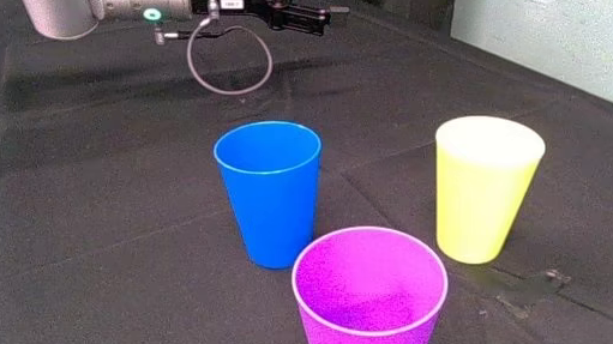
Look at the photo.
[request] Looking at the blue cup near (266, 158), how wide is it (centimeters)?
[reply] 5.2
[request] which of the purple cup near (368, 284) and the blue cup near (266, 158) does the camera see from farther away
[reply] blue cup
